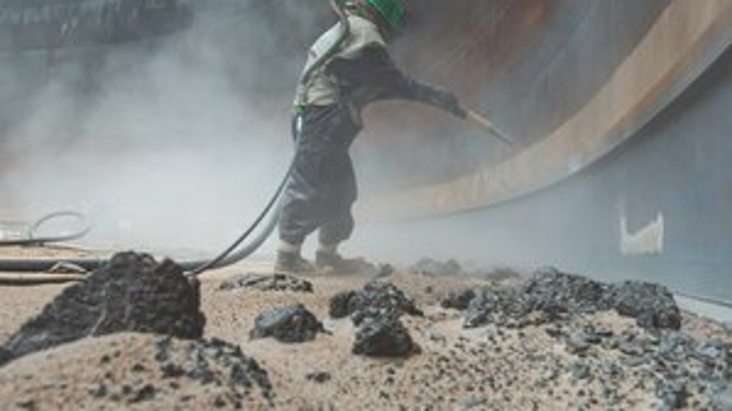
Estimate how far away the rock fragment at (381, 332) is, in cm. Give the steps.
Opposite edges: (351, 347), (418, 347)
True size ≈ 15.4 cm
Size in pixels = 418 - 351 = 67 px
Focal length ≈ 650 px
Depth = focal length × true size / size in pixels = 650 × 15.4 / 67 = 149.4 cm
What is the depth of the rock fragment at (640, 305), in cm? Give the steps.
Opposite edges: (608, 301), (679, 308)
True size ≈ 21.1 cm
Size in pixels = √((679 - 608)² + (308 - 301)²) = 71 px
Depth = focal length × true size / size in pixels = 650 × 21.1 / 71 = 193.2 cm
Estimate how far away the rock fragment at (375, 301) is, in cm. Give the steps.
Opposite edges: (329, 315), (422, 312)
True size ≈ 29.3 cm
Size in pixels = √((422 - 329)² + (315 - 312)²) = 93 px
Depth = focal length × true size / size in pixels = 650 × 29.3 / 93 = 204.8 cm
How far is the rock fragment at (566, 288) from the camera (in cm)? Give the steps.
Opposite edges: (524, 292), (608, 289)
True size ≈ 27.8 cm
Size in pixels = √((608 - 524)² + (292 - 289)²) = 84 px
Depth = focal length × true size / size in pixels = 650 × 27.8 / 84 = 215.1 cm
